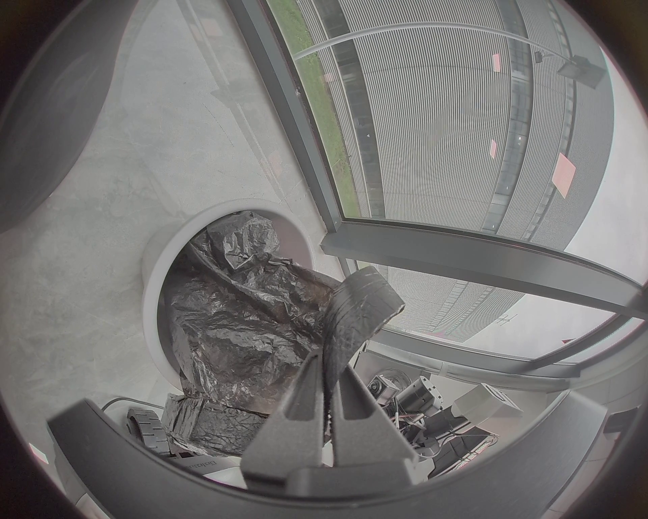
Depth of the spot at pixel 310,201 from the viewer? Reply in plain English.
61.9 centimetres from the camera.
Check which of the spot at pixel 394,221 and the spot at pixel 465,245 is farther from the camera. Reply in plain English.
It's the spot at pixel 394,221.
Range to the spot at pixel 463,230? Reply in plain English.
53.1 centimetres.
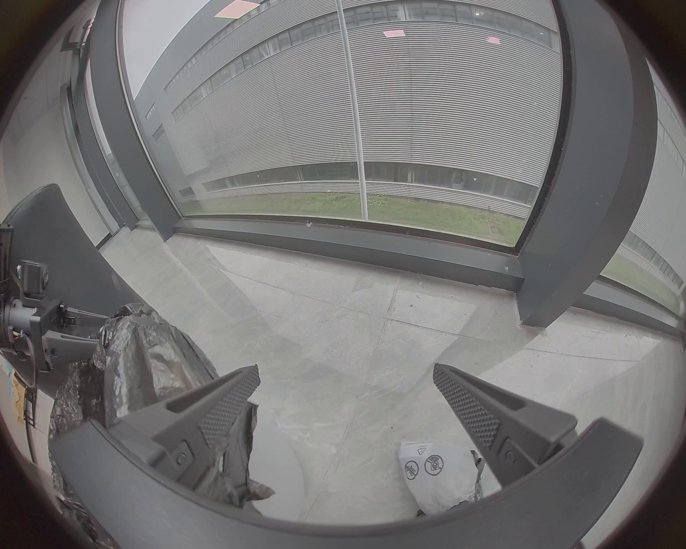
Depth of the spot at pixel 466,265 from the viewer? Reply in plain English.
32.3 centimetres from the camera.
Check which of the spot at pixel 364,379 and the spot at pixel 391,201 is farther from the camera. Reply in plain English.
It's the spot at pixel 391,201.
Range to the spot at pixel 373,184? Reply in plain English.
37.0 centimetres.
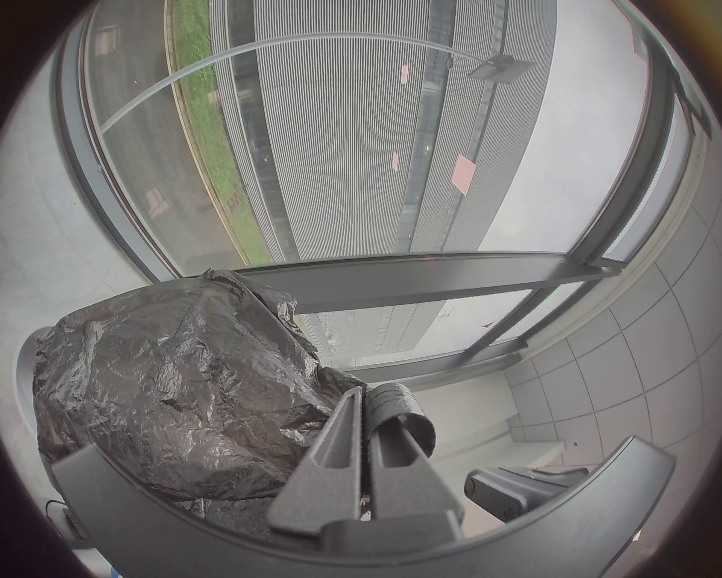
Depth of the spot at pixel 352,189 from the viewer? Reply in plain English.
48.9 centimetres from the camera.
Check which of the spot at pixel 496,211 and the spot at pixel 515,428 is farther from the camera. Reply in plain English.
It's the spot at pixel 515,428.
Range to the spot at pixel 376,165? Reply in plain English.
44.5 centimetres.
